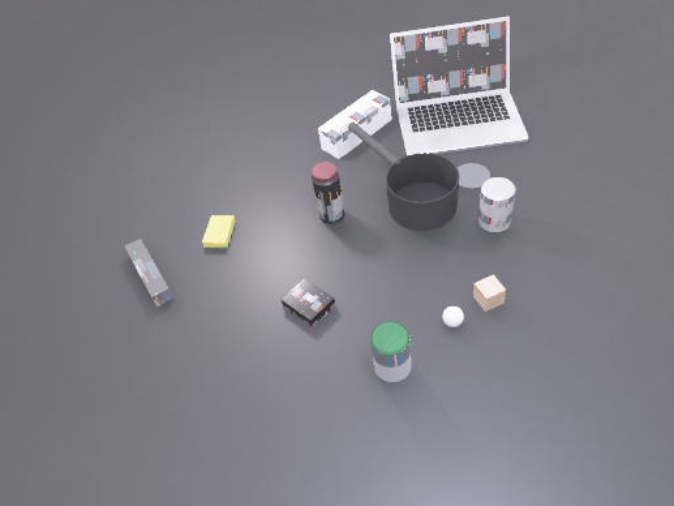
Let me know the depth of the sponge at (219, 232). Report lengths in meters.
Answer:
1.49 m
Any idea how far the sponge at (219, 232) is from the jar at (327, 192) (meters)?
Answer:
0.29 m
whether the can at (391, 351) is farther from the viewer than the jar at (327, 192)
Answer:
no
Checking: how far is the point at (412, 322) from my camera right now (meters)?
Answer:
1.28 m
How far away does the point at (428, 107) sit from the point where this was shot (meters)?
Answer:
1.73 m
Where along the depth axis is the point at (453, 11), counting from the camera (meters)?
Answer:
2.07 m
the depth at the point at (323, 155) (meters)?
Answer:
1.67 m
